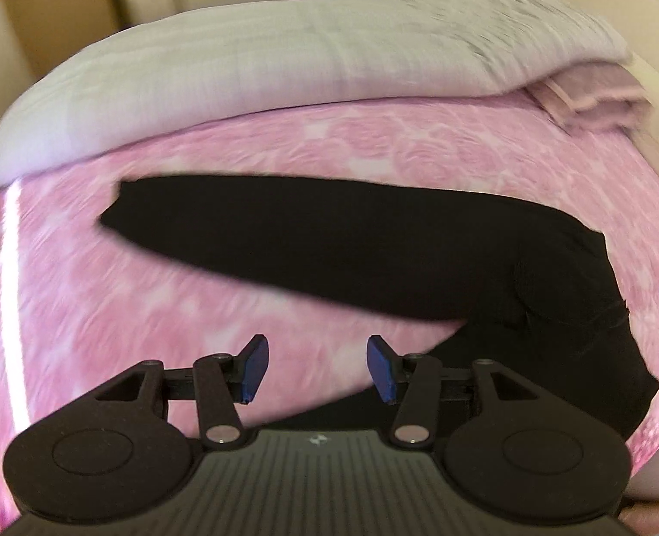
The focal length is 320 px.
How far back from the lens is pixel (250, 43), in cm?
It's about 54 cm away.
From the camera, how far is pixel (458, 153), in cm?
The camera is 53 cm from pixel (458, 153).
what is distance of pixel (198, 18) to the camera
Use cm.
Its depth is about 65 cm.
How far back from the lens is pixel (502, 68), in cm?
Looks like 55 cm.
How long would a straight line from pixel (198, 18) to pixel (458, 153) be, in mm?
I'd say 783 mm.
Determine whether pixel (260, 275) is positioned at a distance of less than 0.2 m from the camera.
No
